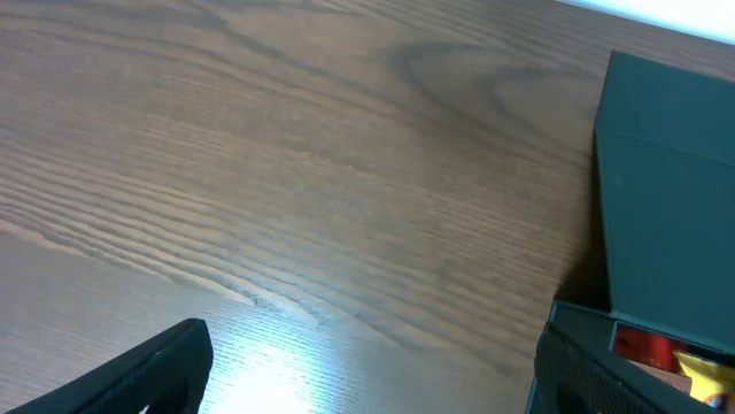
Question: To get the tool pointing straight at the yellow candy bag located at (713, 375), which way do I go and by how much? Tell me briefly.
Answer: You'd go 0.268 m to the right and 0.172 m down.

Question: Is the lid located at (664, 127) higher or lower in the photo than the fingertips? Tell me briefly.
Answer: The lid located at (664, 127) is higher in the photo.

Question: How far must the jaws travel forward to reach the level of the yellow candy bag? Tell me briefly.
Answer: It's 0.132 m.

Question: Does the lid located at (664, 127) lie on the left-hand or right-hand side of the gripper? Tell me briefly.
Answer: Right for the lid.

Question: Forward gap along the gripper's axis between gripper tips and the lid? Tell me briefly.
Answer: 0.273 m from the fingertips.

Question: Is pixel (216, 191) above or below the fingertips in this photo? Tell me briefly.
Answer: In the photo, pixel (216, 191) is above the fingertips.

